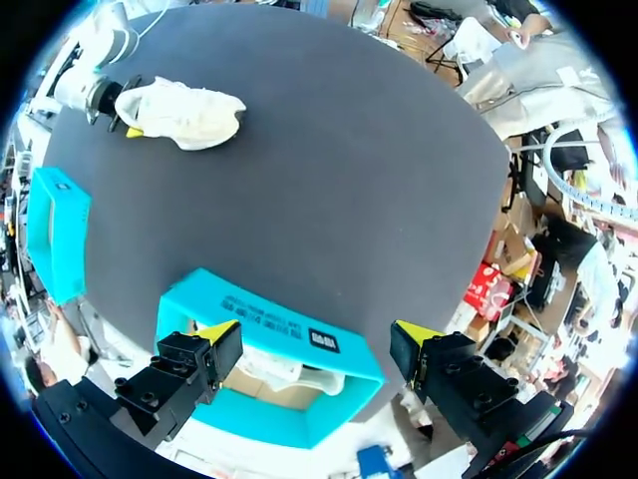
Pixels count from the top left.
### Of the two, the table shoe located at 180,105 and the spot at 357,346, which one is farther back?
the spot at 357,346

